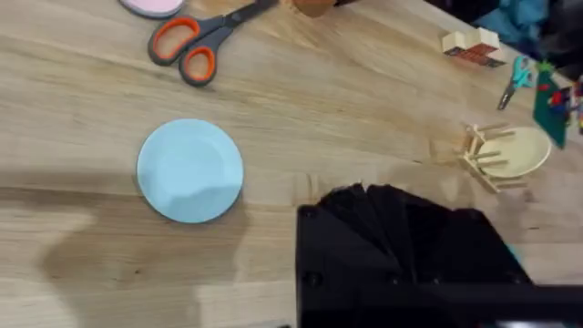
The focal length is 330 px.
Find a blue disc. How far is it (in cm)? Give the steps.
Location: (189, 158)
Endpoints: (137, 171), (242, 171)
Size in the image = 242 − 137 = 105 px
Actual size ≈ 11.4 cm
Distance = focal length × actual size / size in the image = 330 × 11.4 / 105 = 35.8 cm
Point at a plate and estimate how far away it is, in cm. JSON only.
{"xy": [523, 148], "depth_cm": 59.1}
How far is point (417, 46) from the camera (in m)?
0.606
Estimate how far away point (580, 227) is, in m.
0.877
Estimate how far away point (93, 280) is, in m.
0.310
